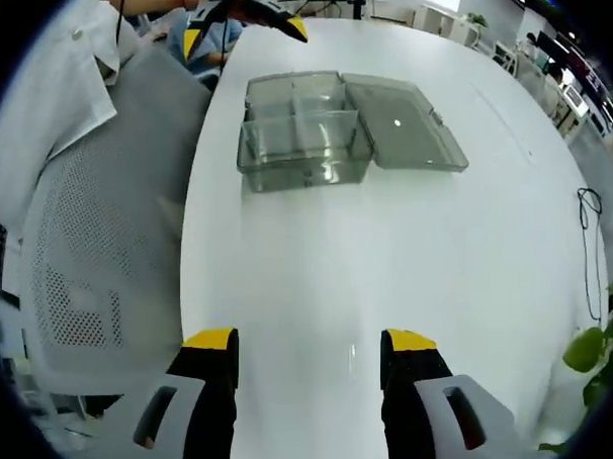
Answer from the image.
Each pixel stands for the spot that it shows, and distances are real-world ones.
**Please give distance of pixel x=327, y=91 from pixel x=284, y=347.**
Straight line: 11.9 inches.

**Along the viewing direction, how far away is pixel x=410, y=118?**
Estimated at 8.5 inches.

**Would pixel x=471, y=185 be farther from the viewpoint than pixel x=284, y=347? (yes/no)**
Yes

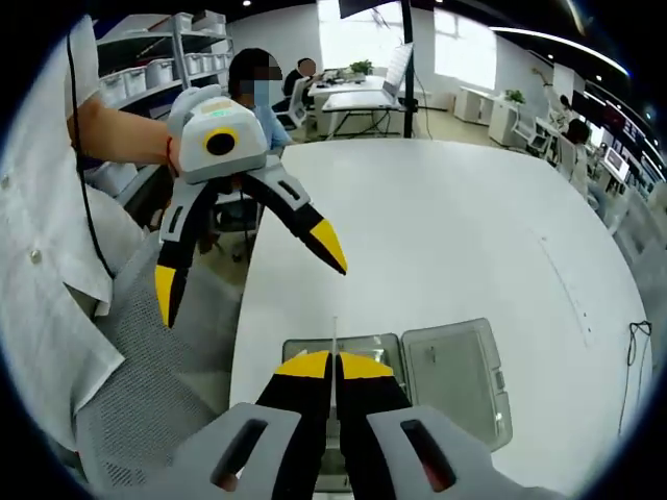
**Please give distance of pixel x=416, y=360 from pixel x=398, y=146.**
Straight line: 23.7 inches.

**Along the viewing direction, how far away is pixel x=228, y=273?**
Estimated at 45.7 inches.

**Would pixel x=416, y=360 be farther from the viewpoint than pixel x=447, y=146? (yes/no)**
No

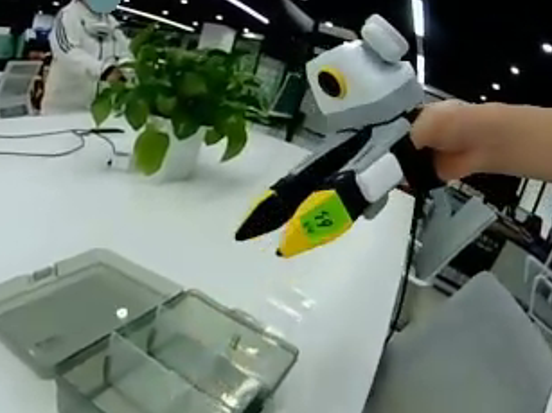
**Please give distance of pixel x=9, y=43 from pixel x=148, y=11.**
Straight line: 102.9 inches.

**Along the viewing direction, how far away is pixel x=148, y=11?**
Estimated at 192.8 inches.

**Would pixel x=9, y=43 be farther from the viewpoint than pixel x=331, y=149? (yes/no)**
Yes

